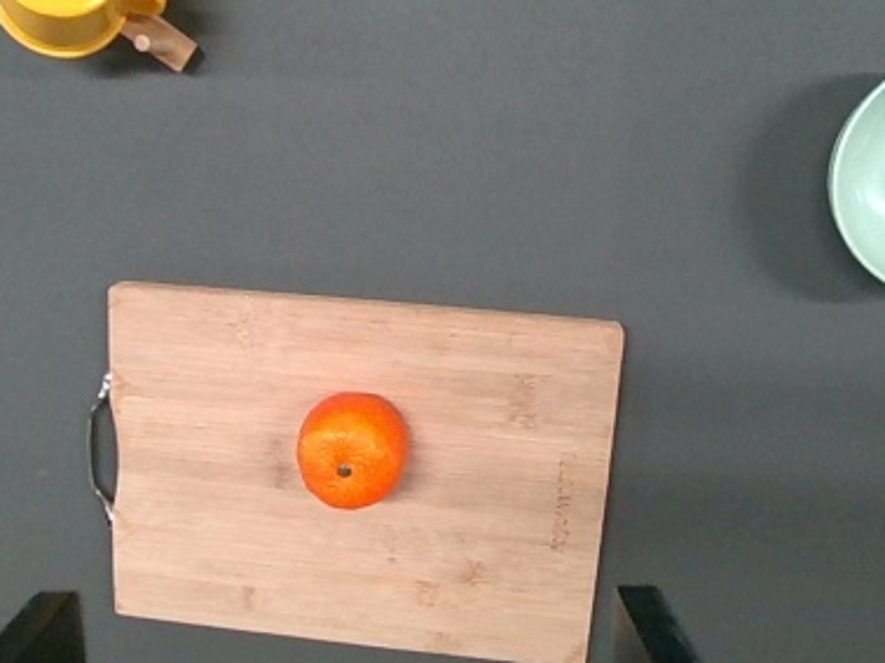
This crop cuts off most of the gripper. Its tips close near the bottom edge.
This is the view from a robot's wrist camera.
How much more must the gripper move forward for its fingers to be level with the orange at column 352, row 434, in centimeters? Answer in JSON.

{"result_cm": 37.0}

